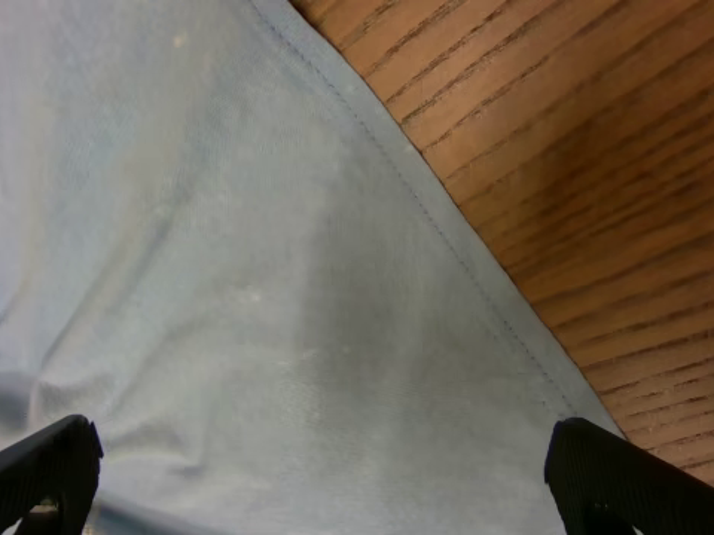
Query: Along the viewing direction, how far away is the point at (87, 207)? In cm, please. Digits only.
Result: 20
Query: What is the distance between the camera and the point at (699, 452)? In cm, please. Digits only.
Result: 16
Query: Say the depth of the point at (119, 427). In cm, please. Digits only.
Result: 23
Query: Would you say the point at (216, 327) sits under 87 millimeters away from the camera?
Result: No.
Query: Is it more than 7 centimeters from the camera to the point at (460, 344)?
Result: Yes.
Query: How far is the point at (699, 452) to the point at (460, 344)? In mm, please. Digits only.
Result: 79
